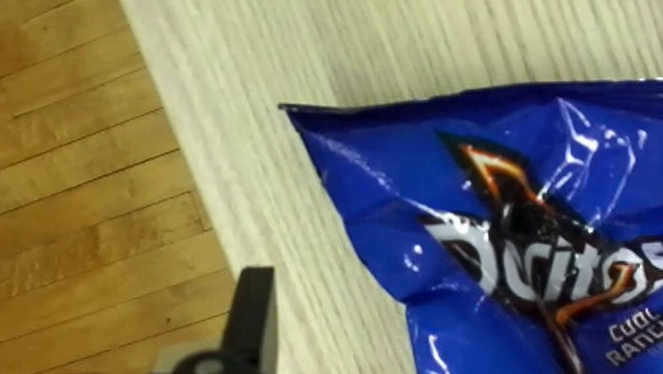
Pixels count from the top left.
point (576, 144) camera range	171mm
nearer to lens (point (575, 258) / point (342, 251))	point (575, 258)
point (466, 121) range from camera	175mm
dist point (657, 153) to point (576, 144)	19mm
